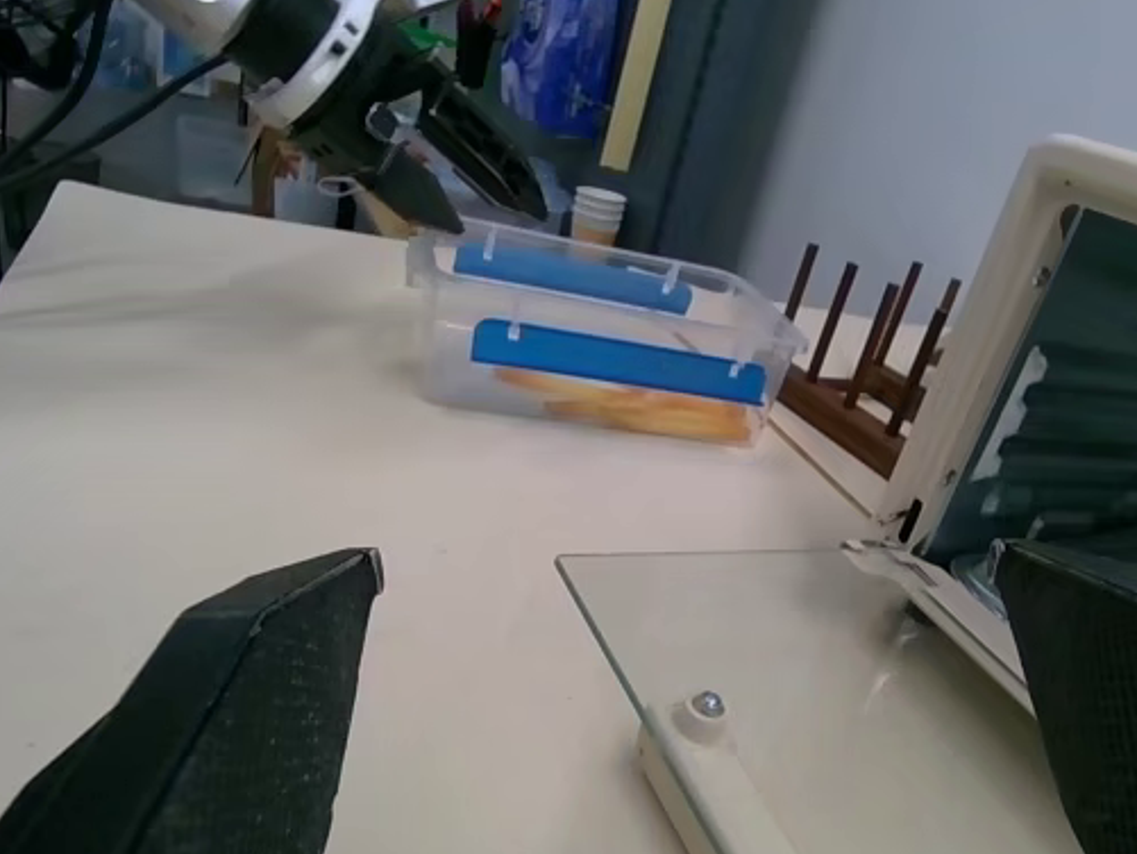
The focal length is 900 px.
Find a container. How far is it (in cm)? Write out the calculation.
Position in the image: (561, 330)
Edges: (422, 305), (785, 366)
Size in pixels = √((785 - 422)² + (366 - 305)²) = 368 px
Real size ≈ 18.4 cm
Depth = focal length × real size / size in pixels = 900 × 18.4 / 368 = 45.0 cm
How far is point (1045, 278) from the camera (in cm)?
30.6
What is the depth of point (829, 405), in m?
0.54
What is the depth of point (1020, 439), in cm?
33.9
